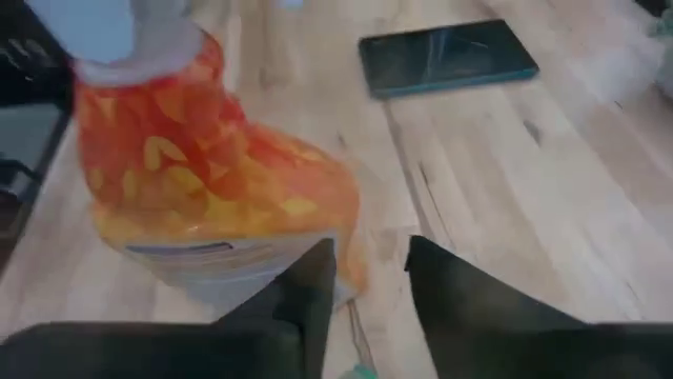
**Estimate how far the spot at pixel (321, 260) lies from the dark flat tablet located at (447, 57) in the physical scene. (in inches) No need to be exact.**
15 in

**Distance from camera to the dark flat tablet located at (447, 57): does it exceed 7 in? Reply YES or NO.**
YES

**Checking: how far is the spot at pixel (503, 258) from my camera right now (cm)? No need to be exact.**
26 cm

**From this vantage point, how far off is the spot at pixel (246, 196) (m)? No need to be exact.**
0.14 m

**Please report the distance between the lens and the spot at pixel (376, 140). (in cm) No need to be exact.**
34 cm

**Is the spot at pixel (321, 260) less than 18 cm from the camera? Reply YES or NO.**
YES

